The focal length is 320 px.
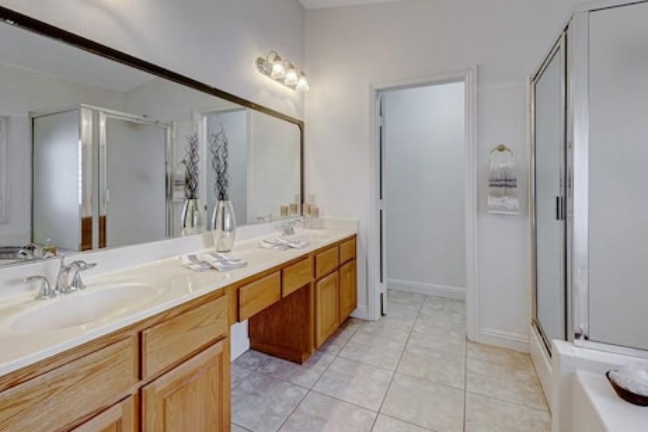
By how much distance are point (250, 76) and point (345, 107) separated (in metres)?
0.93

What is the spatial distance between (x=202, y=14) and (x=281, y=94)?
0.88 meters

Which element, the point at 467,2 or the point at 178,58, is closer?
the point at 178,58

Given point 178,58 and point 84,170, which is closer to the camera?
point 84,170

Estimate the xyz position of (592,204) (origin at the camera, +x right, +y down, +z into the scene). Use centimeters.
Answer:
(125, -7, 156)

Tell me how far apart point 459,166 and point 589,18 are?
1.96 m

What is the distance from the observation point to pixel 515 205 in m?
2.41

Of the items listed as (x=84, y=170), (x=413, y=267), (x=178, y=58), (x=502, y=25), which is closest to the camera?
(x=84, y=170)

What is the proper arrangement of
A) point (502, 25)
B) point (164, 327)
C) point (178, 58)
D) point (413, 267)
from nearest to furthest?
point (164, 327), point (178, 58), point (502, 25), point (413, 267)

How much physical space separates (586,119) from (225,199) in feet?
6.37

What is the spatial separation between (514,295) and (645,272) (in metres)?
0.85

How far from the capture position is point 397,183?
12.1 feet

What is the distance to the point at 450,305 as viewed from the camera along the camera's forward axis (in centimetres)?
335

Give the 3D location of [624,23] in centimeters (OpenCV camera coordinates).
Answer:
(138, -89, 147)

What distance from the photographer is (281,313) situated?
2285 mm

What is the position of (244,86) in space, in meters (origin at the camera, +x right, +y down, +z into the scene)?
(-0.55, -0.91, 2.16)

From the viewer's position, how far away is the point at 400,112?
3566 mm

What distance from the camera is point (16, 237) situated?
1.12 meters

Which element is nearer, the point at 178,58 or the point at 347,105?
the point at 178,58

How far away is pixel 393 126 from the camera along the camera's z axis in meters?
3.62

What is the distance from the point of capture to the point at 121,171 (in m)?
1.46

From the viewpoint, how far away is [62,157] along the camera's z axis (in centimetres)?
122

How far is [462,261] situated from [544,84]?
75.2 inches
